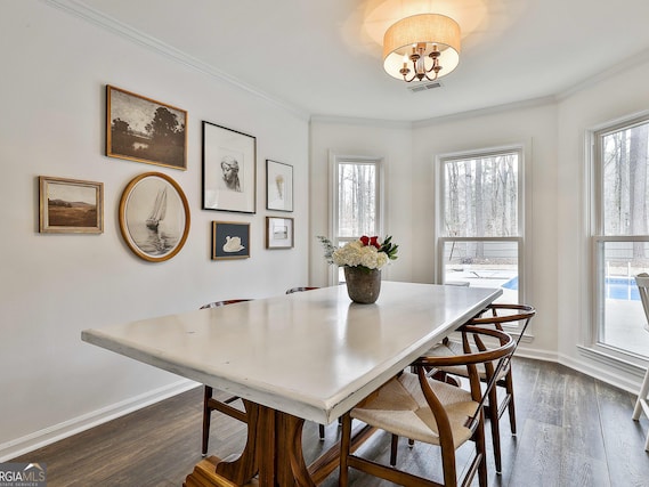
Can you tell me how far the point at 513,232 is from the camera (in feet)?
12.4

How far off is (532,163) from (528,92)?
2.27 feet

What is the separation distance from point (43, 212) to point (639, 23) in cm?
389

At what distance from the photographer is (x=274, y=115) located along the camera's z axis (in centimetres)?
366

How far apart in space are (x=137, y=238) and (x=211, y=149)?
3.16ft

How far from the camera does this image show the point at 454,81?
10.5ft

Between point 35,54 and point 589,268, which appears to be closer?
point 35,54

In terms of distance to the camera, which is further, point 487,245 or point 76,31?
point 487,245

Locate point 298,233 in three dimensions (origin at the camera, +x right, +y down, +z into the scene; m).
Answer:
(-0.28, -0.11, 3.98)

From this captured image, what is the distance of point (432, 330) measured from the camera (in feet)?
4.54

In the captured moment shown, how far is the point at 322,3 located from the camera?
2176 mm

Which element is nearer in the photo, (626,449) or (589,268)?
(626,449)

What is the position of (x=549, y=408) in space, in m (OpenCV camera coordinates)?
(1.58, 1.16, 2.47)

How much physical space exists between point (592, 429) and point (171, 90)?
3707 mm

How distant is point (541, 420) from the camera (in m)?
2.31

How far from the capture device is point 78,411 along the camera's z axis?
226 centimetres

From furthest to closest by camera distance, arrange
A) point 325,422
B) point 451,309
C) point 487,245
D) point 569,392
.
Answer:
point 487,245, point 569,392, point 451,309, point 325,422

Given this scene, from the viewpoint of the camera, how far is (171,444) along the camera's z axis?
7.01 feet

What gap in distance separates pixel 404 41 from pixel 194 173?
1843 mm

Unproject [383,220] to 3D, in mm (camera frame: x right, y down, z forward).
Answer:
(710, -270, 4256)

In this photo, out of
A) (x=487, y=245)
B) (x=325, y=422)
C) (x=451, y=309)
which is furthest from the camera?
(x=487, y=245)

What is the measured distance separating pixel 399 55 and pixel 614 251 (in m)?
2.47

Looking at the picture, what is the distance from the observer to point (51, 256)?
2.16m
